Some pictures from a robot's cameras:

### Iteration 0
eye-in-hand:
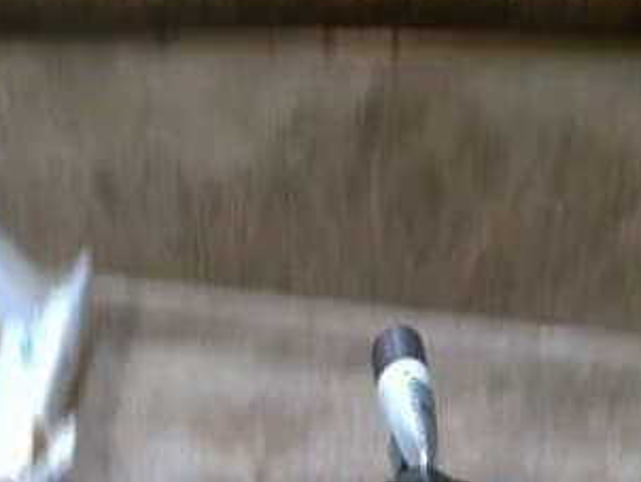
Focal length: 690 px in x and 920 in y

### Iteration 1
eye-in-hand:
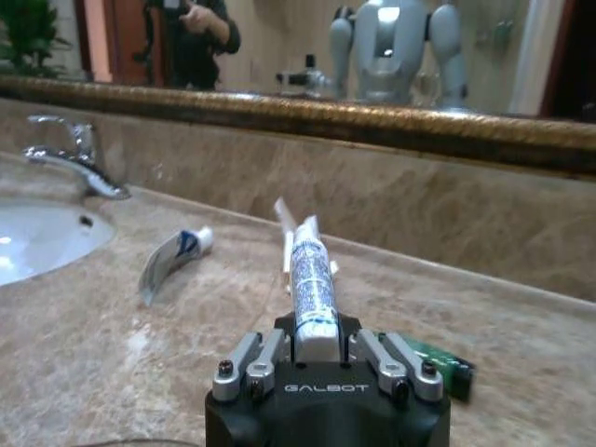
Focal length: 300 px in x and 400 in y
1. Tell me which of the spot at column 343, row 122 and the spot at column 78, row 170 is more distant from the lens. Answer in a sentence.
The spot at column 78, row 170 is the more distant one.
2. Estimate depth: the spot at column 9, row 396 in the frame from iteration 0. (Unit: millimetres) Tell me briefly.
386 millimeters or so.
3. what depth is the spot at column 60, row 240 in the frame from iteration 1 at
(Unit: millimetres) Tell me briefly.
Estimated at 660 millimeters.
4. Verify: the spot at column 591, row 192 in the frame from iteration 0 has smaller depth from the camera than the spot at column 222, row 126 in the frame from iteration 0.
Yes
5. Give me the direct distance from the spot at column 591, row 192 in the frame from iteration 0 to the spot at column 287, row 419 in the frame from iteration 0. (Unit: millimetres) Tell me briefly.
That's roughly 190 millimeters.
